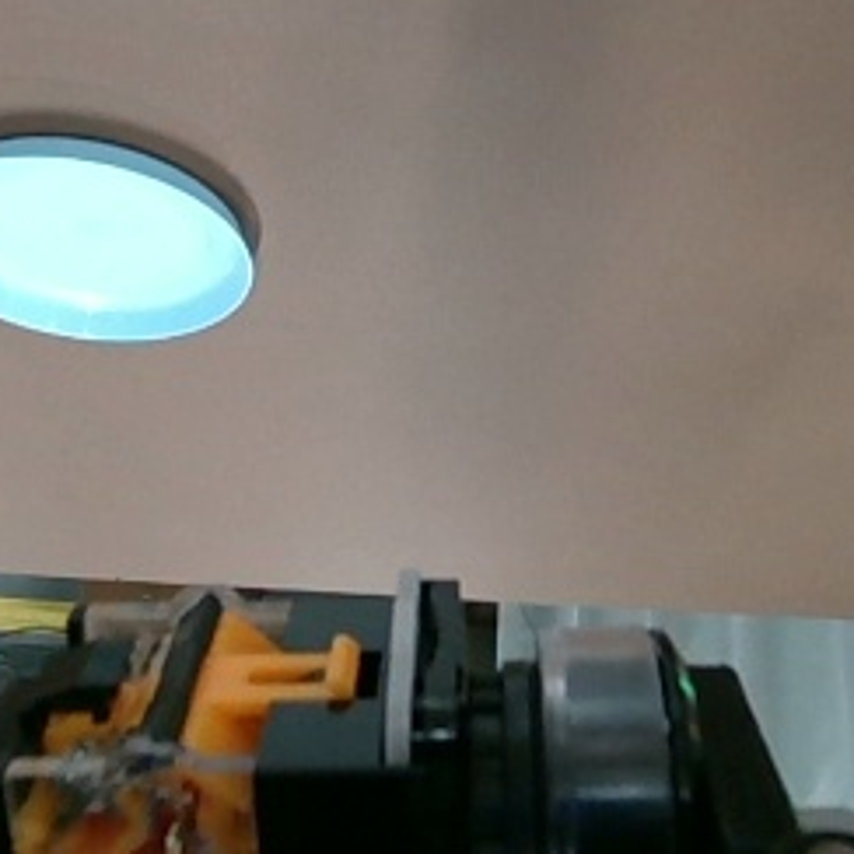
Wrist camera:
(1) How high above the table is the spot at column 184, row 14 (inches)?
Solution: It's 0.0 inches up.
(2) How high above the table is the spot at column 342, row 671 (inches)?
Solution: It's 14.3 inches up.
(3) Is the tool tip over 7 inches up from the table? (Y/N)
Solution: Y.
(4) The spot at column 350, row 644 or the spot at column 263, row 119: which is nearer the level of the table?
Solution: It's the spot at column 263, row 119.
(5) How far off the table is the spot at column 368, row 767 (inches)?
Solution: Its height is 14.7 inches.
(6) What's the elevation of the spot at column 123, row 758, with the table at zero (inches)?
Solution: It's 14.7 inches up.
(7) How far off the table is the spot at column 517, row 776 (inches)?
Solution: Its height is 14.7 inches.
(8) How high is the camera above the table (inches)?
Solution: The camera is at 15.8 inches.
